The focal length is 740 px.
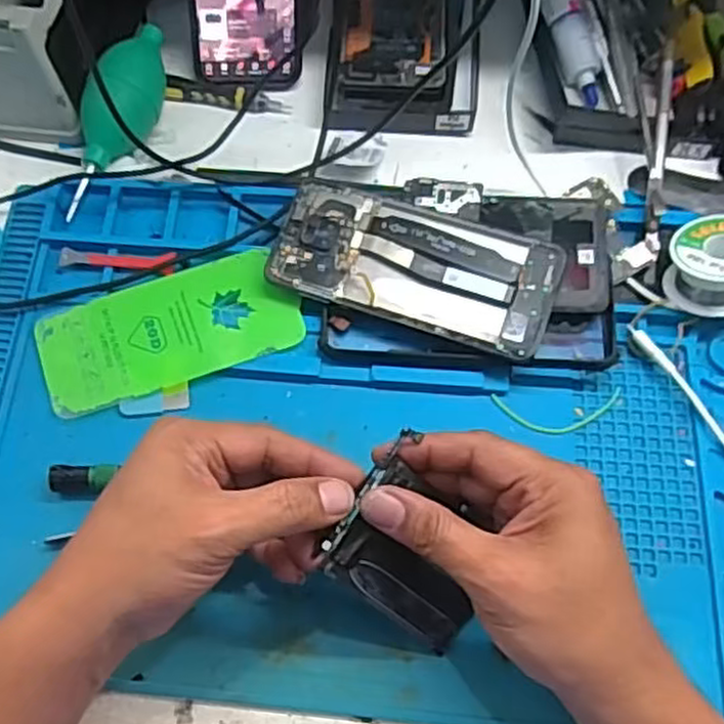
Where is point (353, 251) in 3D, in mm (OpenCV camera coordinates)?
(-7, -63, 456)

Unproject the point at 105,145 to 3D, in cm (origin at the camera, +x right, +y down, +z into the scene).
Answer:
(-17.1, -14.1, 49.5)

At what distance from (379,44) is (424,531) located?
0.360m

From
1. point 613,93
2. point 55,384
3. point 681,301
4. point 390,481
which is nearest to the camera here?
point 390,481

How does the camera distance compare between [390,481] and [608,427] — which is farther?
[608,427]

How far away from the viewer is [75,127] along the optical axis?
1.668 feet

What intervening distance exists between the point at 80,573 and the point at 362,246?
256 millimetres

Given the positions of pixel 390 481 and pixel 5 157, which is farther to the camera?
pixel 5 157

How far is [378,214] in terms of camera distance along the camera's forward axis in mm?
465

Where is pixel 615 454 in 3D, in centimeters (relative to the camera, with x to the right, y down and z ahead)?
(14.1, 5.5, 43.8)

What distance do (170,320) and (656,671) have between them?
31.6 cm

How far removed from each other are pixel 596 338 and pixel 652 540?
12.3 centimetres

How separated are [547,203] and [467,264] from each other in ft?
0.236

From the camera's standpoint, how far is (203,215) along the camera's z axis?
491 mm

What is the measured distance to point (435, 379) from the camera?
44.3 centimetres

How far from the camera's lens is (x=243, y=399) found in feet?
1.428

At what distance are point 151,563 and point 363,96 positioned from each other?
363mm

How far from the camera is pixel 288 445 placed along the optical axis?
0.346 meters

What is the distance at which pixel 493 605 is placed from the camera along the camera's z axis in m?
0.315

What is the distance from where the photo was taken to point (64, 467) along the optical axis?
0.389 m

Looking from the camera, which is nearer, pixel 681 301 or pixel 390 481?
pixel 390 481

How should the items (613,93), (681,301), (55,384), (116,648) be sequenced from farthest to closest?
(613,93), (681,301), (55,384), (116,648)

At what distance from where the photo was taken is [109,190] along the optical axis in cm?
49.0
